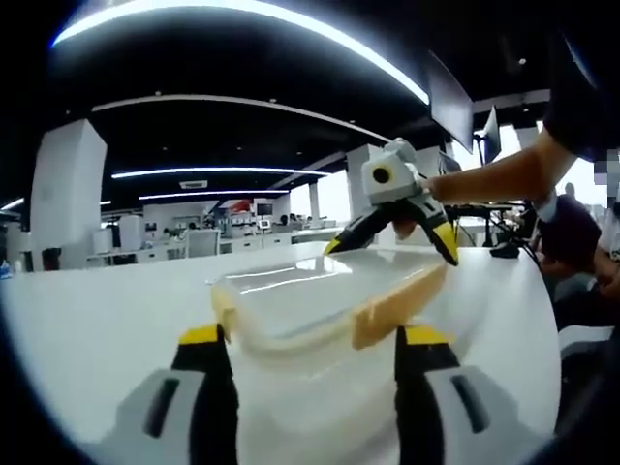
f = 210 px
The camera is separated from point (148, 167) by 3.40 metres.
Along the camera's viewing axis, point (442, 331) is 0.16 metres out.
In camera coordinates, point (274, 135) has a depth of 3.66 metres.
In camera coordinates, point (301, 130) has a depth of 3.65 metres.
From the lens, point (433, 374) is about 0.05 metres away.
From where the picture was taken, point (184, 263) is about 0.73 metres away.
Measured from the camera, point (326, 130) is 3.75 metres away.
The distance separating point (301, 130) and point (148, 167) is roughly 3.64 metres.
